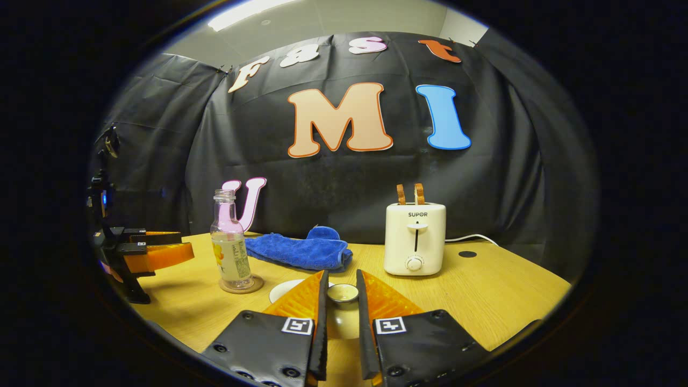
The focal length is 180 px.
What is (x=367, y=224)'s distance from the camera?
630 millimetres

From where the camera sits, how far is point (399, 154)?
0.561 metres

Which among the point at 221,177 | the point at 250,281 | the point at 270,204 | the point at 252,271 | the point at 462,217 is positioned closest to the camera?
the point at 250,281

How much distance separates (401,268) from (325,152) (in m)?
0.508

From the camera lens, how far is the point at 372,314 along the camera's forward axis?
7.5 centimetres

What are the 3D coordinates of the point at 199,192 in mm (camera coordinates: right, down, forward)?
(-937, -40, 820)

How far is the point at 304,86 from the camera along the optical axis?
61.7 cm

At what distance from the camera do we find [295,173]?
26.09 inches

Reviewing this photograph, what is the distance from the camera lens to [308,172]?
652mm

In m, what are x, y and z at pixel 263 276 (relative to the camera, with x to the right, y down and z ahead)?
(-0.184, 0.202, 0.320)

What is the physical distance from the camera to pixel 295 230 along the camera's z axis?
698mm

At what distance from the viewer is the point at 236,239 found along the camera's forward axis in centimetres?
24.9

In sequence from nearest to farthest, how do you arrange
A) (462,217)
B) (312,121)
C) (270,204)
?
(462,217) < (312,121) < (270,204)

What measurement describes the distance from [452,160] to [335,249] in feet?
1.646

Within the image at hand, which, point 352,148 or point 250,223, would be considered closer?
point 352,148

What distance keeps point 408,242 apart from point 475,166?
0.418m

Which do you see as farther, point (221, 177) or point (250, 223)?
point (221, 177)

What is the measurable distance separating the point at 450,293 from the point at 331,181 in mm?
548

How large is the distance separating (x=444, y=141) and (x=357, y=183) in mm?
363

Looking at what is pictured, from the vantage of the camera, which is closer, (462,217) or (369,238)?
(462,217)

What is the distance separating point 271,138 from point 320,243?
21.90 inches

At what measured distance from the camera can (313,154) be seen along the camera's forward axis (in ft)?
2.072

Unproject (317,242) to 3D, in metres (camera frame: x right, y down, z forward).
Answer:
(-0.077, 0.140, 0.459)
